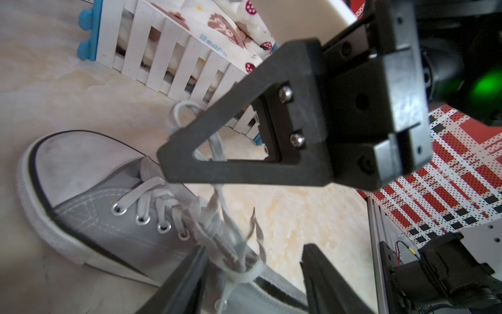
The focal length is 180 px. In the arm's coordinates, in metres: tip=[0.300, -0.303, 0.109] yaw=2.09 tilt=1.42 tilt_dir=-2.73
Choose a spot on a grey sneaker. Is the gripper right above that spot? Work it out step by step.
Grey sneaker: pixel (126, 223)
Spot straight below the gripper: (186, 304)
Error right in the image ≈ -0.067 m
Error up in the image ≈ 0.024 m
Image right, in the arm's axes = (cos(yaw), sin(yaw)) = (cos(2.09), sin(2.09)) = (-0.496, 0.868)
Image up, in the arm's axes = (-sin(yaw), cos(yaw)) = (-0.868, -0.496)
Move = error right * image right + error up * image up = -0.067 * (-0.496, 0.868) + 0.024 * (-0.868, -0.496) = (0.012, -0.070) m
Target = tip + move = (0.300, -0.303) + (0.012, -0.070) = (0.312, -0.373) m
Length of the move = sqrt(0.012^2 + (-0.070)^2) = 0.071 m
Lined up (within 0.02 m)? 0.071 >= 0.02, so no
